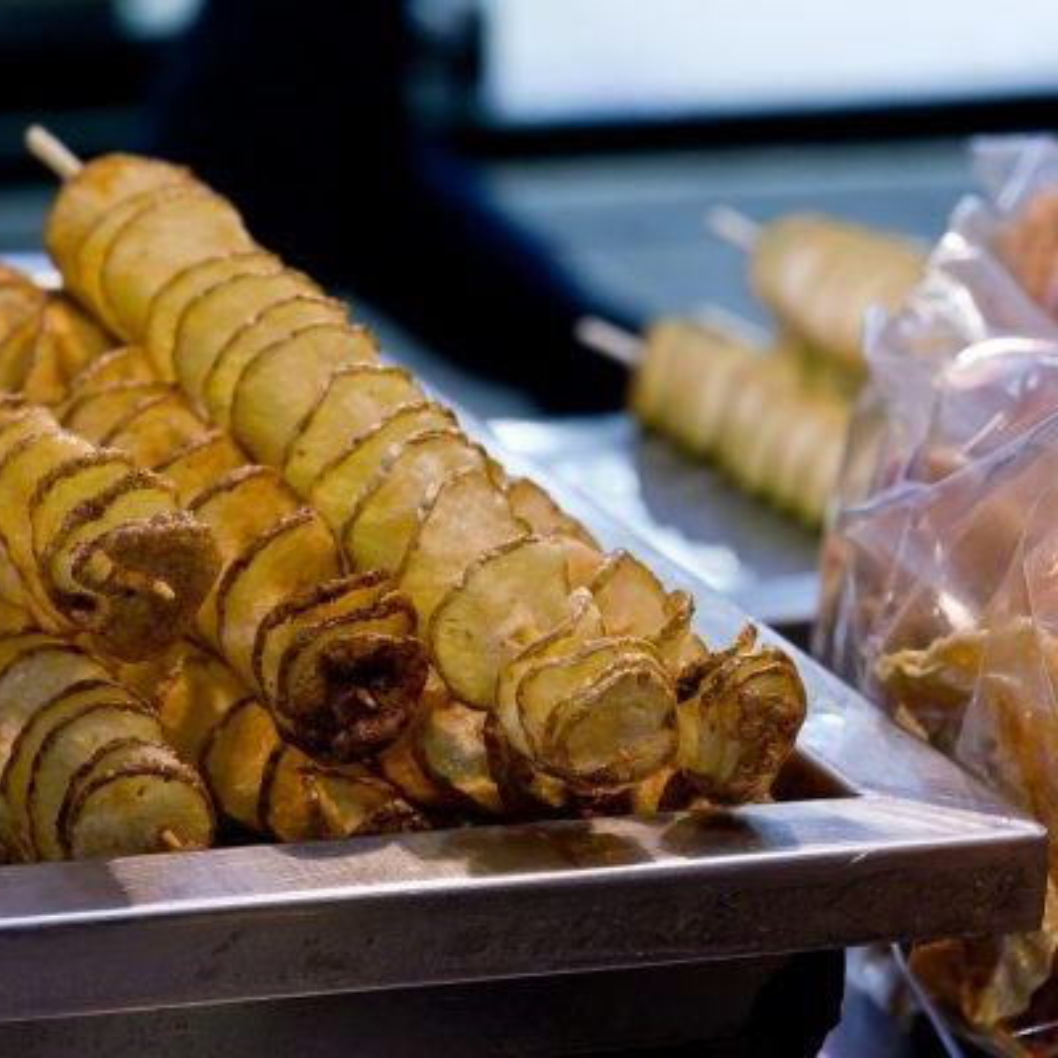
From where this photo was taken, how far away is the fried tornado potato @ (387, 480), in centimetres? Its depth is about 97.6 centimetres.
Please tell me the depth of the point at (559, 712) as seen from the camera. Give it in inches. I'd say 35.6 inches.
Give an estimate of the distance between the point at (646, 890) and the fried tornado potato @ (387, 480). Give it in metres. 0.126 metres
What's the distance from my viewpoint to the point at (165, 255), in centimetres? Estimated at 109.4 centimetres.
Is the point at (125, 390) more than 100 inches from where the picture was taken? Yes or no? No
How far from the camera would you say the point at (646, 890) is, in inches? Close to 35.9 inches.
